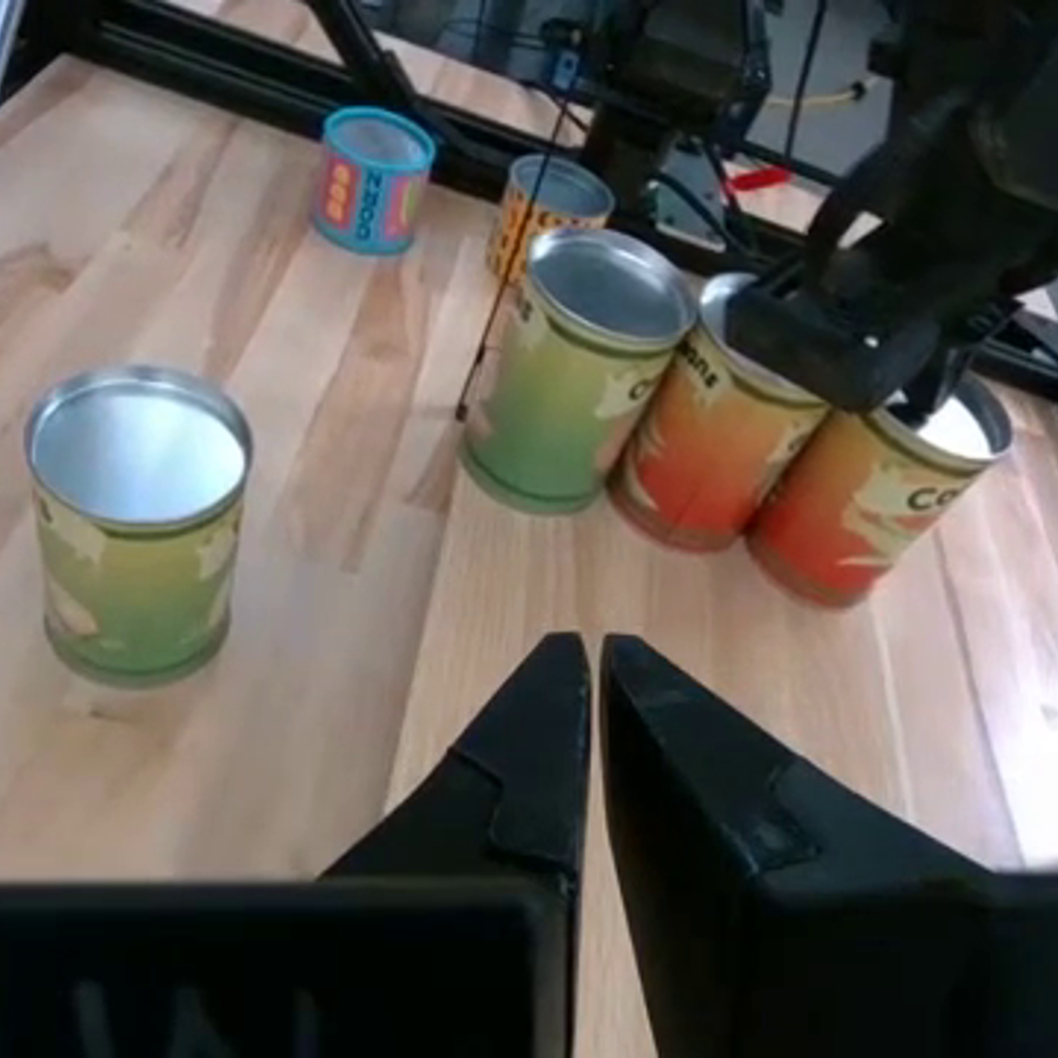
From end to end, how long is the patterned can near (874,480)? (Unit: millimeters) About 113 millimeters
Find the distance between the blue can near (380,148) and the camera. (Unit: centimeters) About 53.7 centimeters
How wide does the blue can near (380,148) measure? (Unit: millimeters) About 55 millimeters
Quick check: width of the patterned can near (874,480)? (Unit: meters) About 0.057 meters
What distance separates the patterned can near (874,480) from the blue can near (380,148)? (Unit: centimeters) About 33.6 centimeters
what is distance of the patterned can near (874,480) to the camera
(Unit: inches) About 14.5 inches
